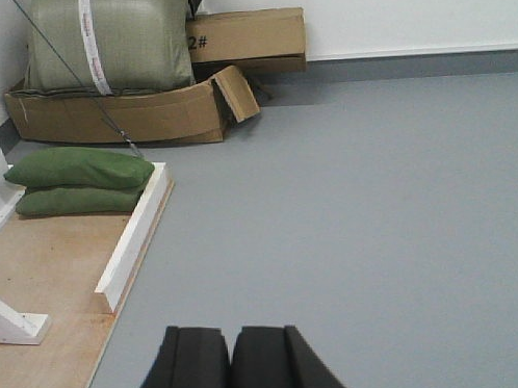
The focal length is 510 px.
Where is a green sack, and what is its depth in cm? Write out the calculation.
Pixel: (93, 166)
Edge pixels: (14, 165), (153, 169)
Size in the image = sqrt((153 - 14)^2 + (169 - 165)^2) = 139 px
True size: about 46.2 cm
Depth = focal length * true size / size in the image = 510 * 46.2 / 139 = 169.5 cm
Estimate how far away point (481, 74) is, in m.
2.337
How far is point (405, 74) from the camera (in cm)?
240.1
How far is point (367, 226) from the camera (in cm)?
156.7
